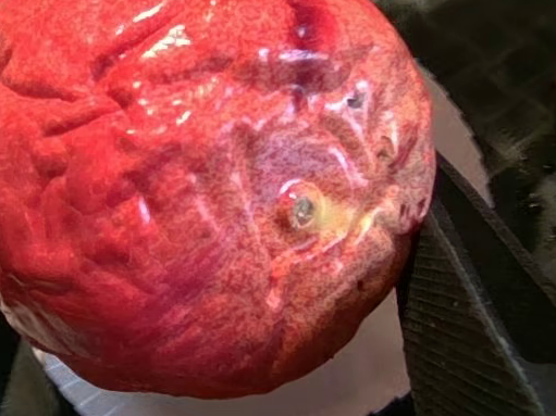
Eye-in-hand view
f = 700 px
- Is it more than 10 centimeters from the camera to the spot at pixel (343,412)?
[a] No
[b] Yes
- [b]
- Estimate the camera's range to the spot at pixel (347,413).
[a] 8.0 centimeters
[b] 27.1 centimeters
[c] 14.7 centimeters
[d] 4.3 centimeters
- [c]
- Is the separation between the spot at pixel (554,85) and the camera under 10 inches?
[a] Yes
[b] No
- [a]
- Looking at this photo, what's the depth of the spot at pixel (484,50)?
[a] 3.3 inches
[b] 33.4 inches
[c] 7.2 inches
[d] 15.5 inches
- [c]
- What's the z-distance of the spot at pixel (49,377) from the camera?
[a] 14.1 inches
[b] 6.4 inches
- [b]
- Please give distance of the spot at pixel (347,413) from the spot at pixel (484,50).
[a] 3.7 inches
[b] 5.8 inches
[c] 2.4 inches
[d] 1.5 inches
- [a]
